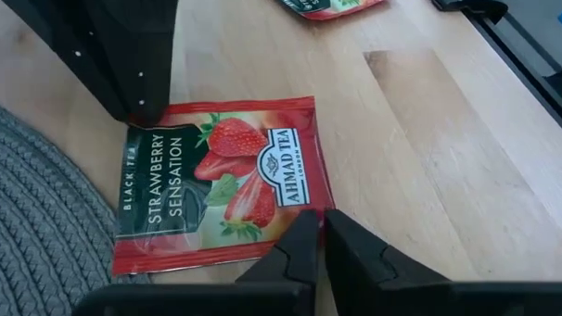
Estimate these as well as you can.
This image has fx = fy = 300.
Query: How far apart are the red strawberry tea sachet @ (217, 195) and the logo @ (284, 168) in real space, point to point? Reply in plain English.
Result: The distance is about 0.9 inches.
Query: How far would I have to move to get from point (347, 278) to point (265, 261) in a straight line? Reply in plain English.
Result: About 1.0 inches, straight-line.
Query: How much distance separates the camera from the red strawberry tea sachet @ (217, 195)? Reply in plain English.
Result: Its depth is about 3.8 inches.
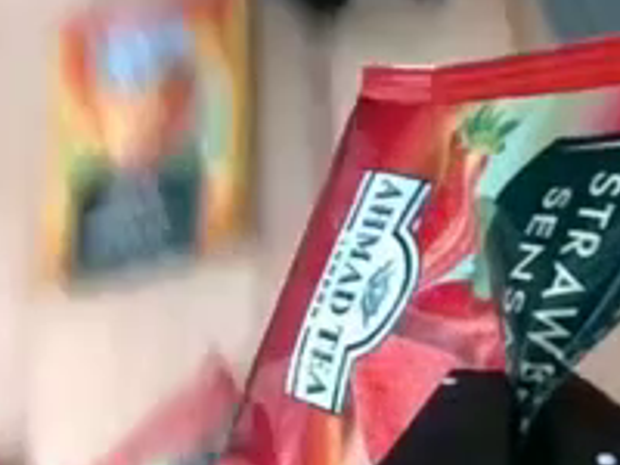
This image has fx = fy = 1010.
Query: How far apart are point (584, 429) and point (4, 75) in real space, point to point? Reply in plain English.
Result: The distance is about 10.0 inches.
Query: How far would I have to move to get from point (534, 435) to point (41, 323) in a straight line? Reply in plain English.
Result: About 7.7 inches, straight-line.
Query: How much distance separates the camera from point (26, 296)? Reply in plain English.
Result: Its depth is about 10.6 inches.
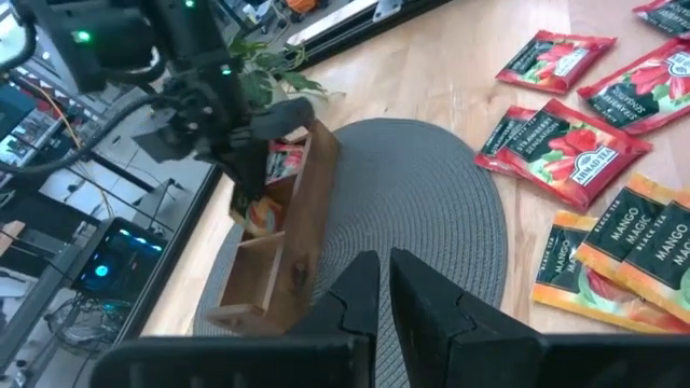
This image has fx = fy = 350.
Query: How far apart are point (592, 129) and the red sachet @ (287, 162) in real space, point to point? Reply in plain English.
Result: The distance is about 11.7 inches.
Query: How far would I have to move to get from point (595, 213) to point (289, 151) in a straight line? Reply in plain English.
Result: About 12.3 inches, straight-line.
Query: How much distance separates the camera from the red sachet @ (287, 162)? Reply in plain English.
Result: Its depth is about 16.2 inches.
